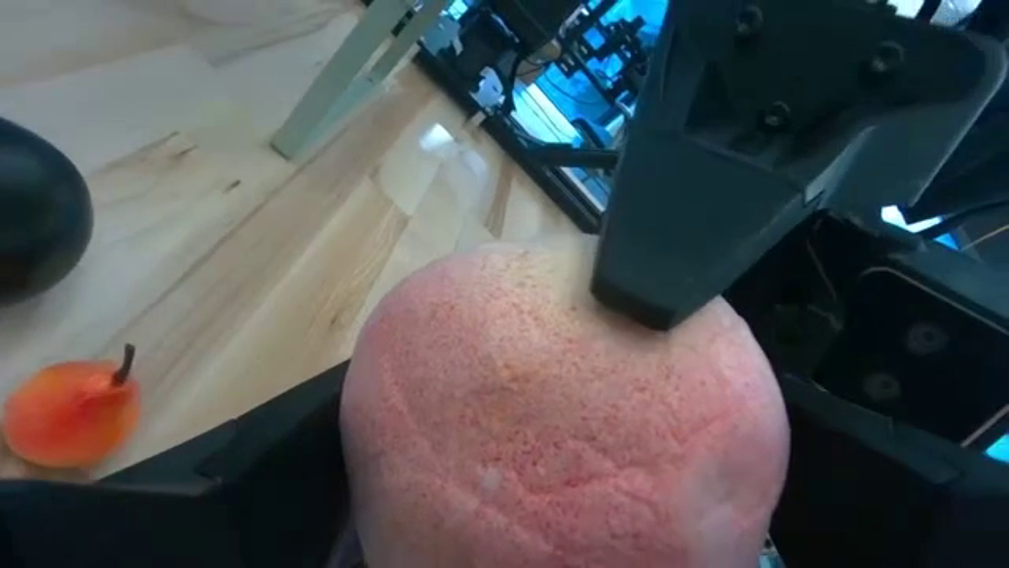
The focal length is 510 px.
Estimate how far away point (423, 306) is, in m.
0.08
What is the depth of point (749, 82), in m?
0.10
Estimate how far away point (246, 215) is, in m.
0.27
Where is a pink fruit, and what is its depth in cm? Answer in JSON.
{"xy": [565, 439], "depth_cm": 6.4}
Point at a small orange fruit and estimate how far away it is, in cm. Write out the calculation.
Position in the image: (71, 411)
Edge pixels: (61, 363), (89, 465)
Size in the image = sqrt((89 - 61)^2 + (465 - 363)^2) = 106 px
True size ≈ 3.2 cm
Distance from the camera = focal length * true size / size in the image = 510 * 3.2 / 106 = 15.4 cm
